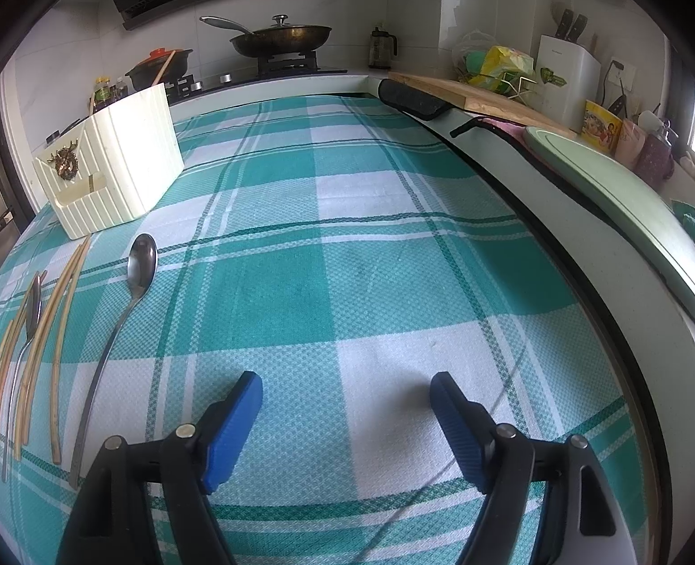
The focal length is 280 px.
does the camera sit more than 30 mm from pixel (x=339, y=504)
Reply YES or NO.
YES
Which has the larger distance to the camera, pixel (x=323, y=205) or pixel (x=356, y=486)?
The more distant is pixel (x=323, y=205).
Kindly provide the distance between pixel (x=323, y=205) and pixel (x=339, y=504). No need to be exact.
I'd say 197 mm.
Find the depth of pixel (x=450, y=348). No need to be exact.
Maybe 129 mm.
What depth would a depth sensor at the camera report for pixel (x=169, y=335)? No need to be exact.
Pixel (x=169, y=335) sits about 132 mm away.
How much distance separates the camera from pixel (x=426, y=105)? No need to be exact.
The depth is 316 mm.
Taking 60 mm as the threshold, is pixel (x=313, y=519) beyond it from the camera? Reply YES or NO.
YES
